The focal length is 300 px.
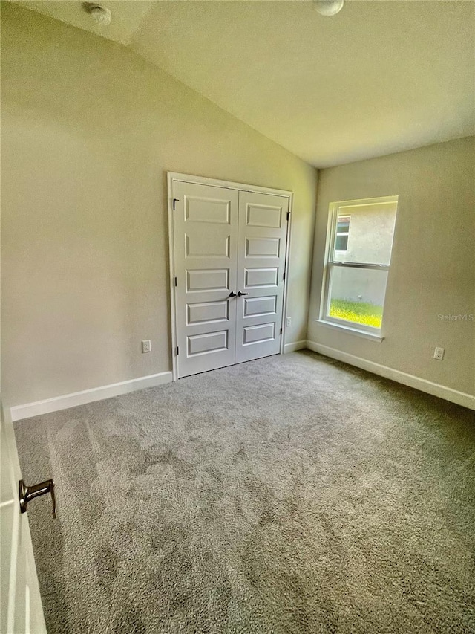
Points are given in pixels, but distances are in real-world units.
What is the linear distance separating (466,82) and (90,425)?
12.0ft

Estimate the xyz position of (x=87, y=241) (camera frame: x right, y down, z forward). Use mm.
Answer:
(-1248, -626, 2494)

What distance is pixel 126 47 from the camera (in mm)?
2391

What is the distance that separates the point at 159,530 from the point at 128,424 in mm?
1037

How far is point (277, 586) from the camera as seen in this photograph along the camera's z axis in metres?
1.29

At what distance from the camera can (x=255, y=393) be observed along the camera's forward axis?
9.79 feet

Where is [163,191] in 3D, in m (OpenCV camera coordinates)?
(-0.68, -1.16, 2.77)

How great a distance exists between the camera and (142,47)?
92.7 inches

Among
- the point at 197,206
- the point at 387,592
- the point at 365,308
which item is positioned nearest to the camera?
the point at 387,592

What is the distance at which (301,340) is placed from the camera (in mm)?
4301

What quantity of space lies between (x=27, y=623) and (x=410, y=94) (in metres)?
3.21

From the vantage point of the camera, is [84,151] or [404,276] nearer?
[84,151]

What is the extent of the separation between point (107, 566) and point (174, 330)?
1985 millimetres

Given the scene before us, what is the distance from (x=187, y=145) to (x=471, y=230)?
8.72ft

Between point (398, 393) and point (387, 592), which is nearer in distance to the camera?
point (387, 592)

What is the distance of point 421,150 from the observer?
2.84 meters

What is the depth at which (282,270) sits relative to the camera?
3791mm

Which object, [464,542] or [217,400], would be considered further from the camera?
[217,400]

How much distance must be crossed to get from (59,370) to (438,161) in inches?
152

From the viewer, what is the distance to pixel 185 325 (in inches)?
124

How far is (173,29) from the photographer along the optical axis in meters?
2.10

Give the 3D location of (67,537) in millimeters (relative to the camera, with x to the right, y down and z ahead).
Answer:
(-844, 1097, 1487)

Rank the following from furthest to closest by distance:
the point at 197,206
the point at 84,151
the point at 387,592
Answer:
the point at 197,206, the point at 84,151, the point at 387,592
